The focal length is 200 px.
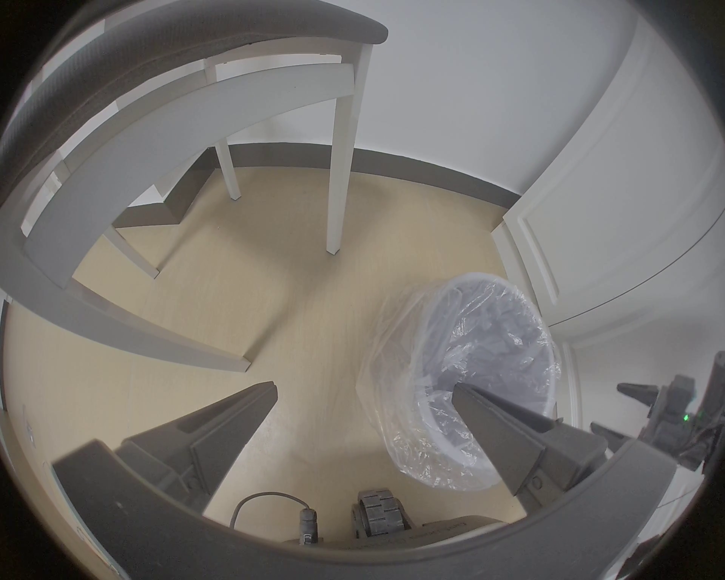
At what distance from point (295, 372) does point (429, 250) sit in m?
0.477

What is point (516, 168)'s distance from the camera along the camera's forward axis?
1.876 ft

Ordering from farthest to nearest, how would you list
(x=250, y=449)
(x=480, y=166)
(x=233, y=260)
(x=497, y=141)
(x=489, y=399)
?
(x=480, y=166), (x=497, y=141), (x=233, y=260), (x=250, y=449), (x=489, y=399)

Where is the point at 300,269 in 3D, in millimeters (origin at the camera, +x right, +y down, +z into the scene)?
(-146, -48, 453)

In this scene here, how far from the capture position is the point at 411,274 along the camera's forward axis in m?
0.505

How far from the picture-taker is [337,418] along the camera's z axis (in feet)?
1.097

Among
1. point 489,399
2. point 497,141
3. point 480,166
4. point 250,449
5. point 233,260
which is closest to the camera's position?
point 489,399

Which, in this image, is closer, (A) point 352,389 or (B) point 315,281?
(A) point 352,389

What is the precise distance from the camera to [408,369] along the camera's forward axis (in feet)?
0.555

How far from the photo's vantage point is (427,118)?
461 mm

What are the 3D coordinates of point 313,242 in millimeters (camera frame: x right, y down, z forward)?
(-126, -125, 491)

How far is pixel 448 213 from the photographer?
64.7cm

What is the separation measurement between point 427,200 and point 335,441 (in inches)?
30.21

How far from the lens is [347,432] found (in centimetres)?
32.6

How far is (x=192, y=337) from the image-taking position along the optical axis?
0.337m

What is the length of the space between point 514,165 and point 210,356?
105.5cm

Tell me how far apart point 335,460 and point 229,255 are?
1.715 feet

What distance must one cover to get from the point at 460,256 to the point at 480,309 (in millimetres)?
371

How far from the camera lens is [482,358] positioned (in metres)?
0.306

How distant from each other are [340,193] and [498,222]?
2.429 ft

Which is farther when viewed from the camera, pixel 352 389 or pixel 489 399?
pixel 352 389

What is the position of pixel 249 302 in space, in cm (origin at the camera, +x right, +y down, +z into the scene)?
(-25.2, 2.7, 39.6)
